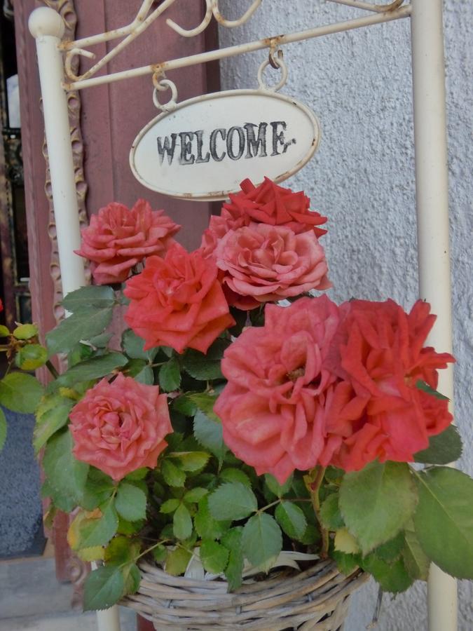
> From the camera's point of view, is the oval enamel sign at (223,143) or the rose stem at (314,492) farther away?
the oval enamel sign
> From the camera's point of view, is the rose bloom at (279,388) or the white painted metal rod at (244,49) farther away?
the white painted metal rod
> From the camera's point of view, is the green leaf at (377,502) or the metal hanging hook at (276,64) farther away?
the metal hanging hook
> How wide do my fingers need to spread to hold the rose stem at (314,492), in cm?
around 0.4 cm
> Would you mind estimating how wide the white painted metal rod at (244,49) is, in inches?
around 0.2 in
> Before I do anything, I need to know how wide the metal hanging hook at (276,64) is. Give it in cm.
around 1.9 cm
